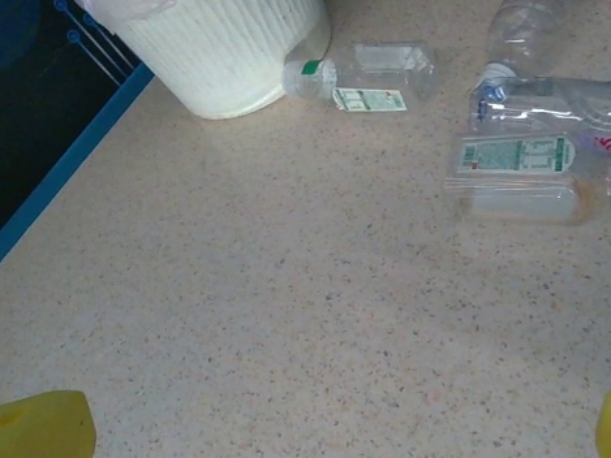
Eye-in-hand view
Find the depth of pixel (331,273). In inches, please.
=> 17.1 in
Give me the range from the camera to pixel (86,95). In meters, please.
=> 0.778 m
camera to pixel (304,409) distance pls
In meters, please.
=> 0.376 m
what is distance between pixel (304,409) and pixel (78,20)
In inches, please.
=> 25.7 in
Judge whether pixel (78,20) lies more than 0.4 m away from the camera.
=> yep
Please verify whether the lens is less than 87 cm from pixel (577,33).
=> yep
